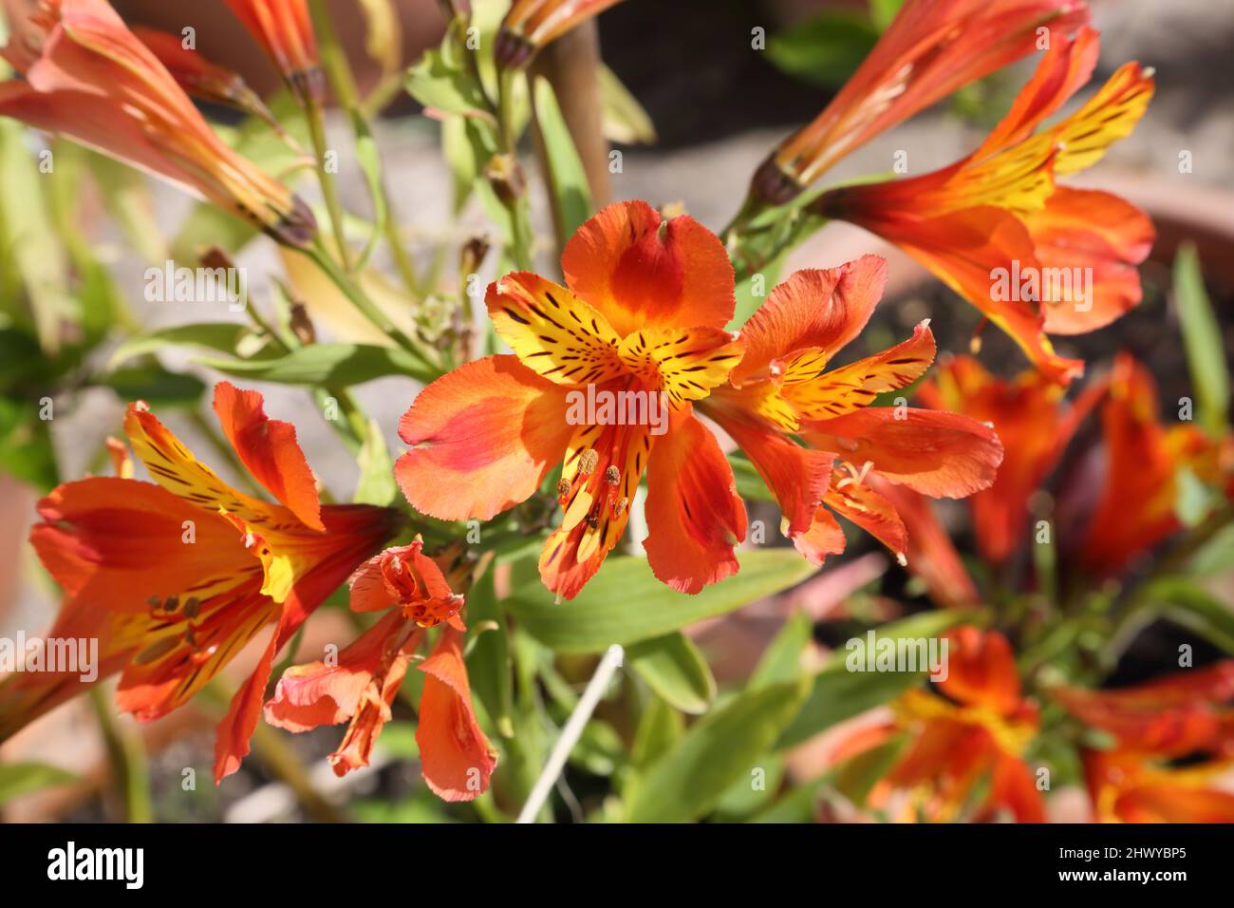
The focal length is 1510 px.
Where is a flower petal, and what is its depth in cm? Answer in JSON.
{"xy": [914, 448], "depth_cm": 22.4}
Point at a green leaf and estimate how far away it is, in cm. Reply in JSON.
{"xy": [646, 600], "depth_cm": 27.1}
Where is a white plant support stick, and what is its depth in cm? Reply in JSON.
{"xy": [571, 732], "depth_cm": 28.4}
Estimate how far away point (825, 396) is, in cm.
22.4
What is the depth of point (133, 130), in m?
0.260
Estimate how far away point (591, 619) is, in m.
0.275
